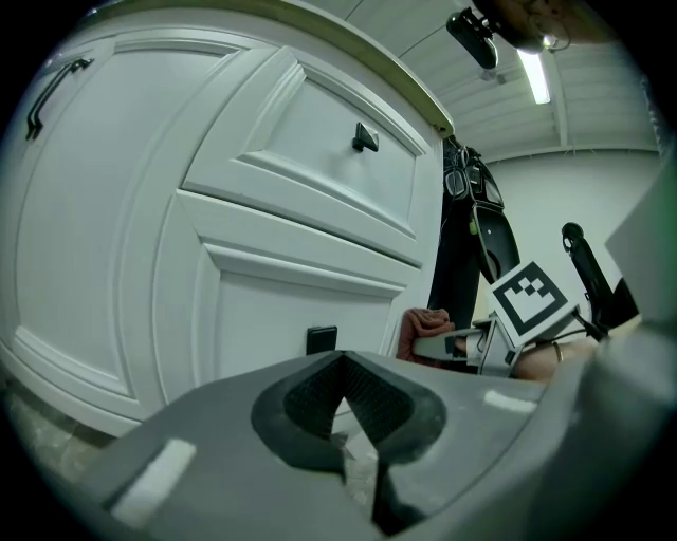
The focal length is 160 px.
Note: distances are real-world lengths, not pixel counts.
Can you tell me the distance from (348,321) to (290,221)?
12.0 cm

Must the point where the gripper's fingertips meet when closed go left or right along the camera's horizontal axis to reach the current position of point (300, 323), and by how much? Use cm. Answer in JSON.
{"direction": "left", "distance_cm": 4.4}

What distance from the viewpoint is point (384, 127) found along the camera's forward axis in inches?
6.83

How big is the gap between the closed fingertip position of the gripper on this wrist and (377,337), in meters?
0.105

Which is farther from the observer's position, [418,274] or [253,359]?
[418,274]

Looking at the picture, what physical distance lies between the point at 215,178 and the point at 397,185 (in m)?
0.205

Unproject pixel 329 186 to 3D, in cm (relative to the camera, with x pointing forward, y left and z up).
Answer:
(14.1, 0.8, 8.1)

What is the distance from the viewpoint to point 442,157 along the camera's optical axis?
262 millimetres

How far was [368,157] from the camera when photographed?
168 millimetres

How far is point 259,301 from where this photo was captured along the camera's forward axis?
4.89 inches

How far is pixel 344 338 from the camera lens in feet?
0.567

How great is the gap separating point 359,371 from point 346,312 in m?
0.085

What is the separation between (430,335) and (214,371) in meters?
0.244

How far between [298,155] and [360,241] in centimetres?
10.4

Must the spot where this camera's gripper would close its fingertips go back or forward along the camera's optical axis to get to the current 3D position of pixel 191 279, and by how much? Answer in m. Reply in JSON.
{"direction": "back", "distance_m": 0.018}

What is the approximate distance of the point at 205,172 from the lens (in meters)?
0.087

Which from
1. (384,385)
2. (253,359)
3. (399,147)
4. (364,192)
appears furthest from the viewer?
(399,147)

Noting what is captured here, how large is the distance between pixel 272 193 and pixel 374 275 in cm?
13.2

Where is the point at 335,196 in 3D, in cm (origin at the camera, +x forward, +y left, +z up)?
(14.5, 0.2, 7.3)

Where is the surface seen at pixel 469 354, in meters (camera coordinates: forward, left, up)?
(0.127, -0.136, -0.087)

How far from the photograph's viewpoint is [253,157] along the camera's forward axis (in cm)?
10.4

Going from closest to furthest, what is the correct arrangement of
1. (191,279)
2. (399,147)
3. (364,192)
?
(191,279), (364,192), (399,147)

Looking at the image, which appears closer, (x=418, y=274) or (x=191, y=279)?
(x=191, y=279)

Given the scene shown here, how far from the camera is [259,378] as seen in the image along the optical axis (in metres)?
0.066

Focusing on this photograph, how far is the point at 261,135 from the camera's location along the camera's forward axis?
0.105m

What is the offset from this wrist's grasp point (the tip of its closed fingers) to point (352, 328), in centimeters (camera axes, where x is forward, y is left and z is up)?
(6.7, -0.9, -1.2)

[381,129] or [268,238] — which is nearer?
[268,238]
